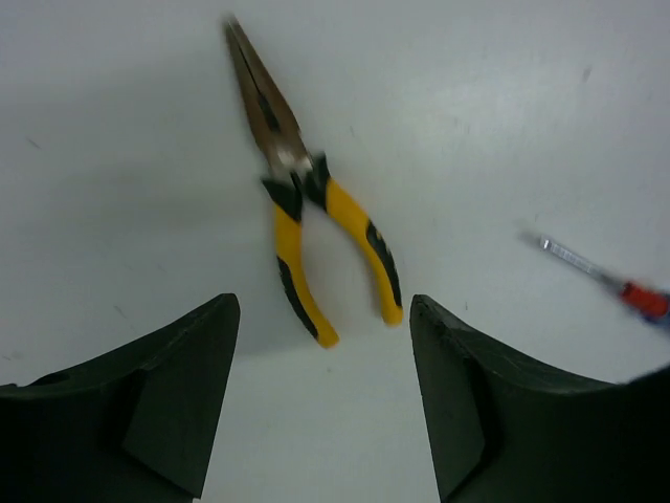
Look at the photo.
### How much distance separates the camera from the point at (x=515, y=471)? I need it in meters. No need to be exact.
The point at (x=515, y=471) sits about 0.06 meters away.

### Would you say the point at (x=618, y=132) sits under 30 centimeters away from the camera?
yep

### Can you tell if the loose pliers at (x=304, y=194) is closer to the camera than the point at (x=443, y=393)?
nope

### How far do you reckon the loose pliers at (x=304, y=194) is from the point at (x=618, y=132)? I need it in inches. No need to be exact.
Around 6 inches, point to point.

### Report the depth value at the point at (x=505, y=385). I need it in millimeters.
Roughly 65 millimeters from the viewpoint.

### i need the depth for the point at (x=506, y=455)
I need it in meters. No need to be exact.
Estimated at 0.06 meters.

